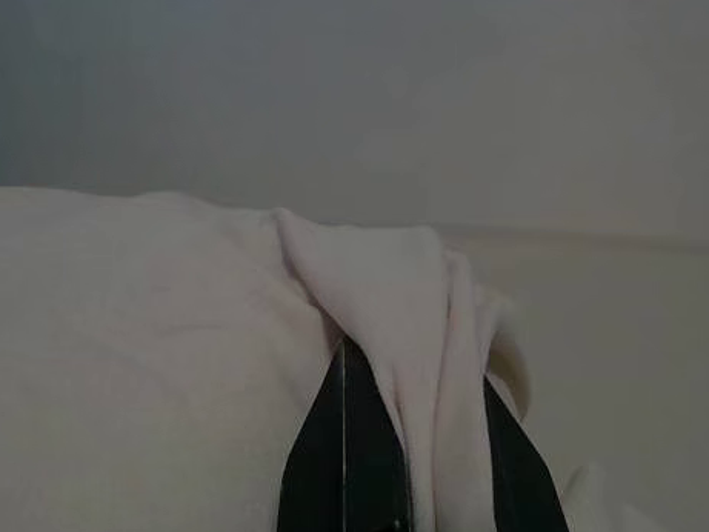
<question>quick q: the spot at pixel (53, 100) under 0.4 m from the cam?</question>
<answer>nope</answer>
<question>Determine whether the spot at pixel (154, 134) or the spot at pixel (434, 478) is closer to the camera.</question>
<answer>spot at pixel (434, 478)</answer>
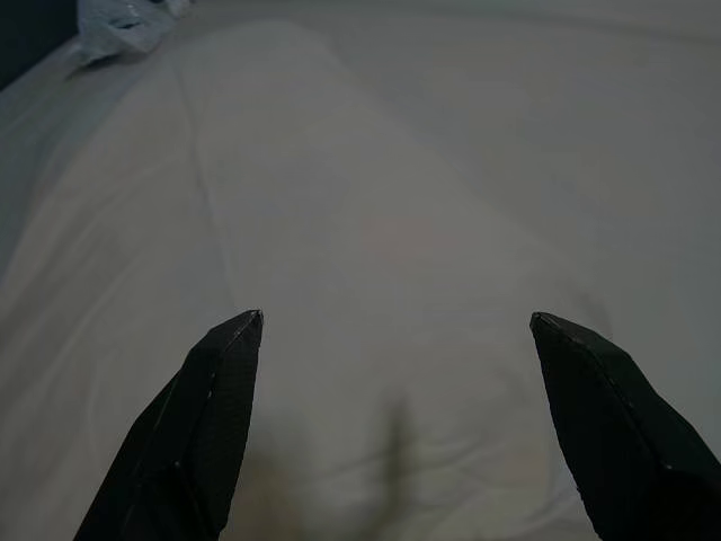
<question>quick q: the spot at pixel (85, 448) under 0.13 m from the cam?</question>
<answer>nope</answer>
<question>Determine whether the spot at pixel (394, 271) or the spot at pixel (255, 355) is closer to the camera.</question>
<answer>spot at pixel (255, 355)</answer>
